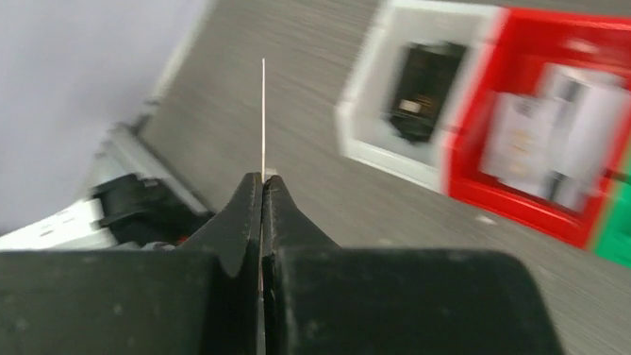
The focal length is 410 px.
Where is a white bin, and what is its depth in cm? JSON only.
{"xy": [411, 20], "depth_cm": 44.8}
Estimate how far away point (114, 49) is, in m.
0.78
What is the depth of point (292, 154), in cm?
56.0
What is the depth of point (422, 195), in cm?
44.4
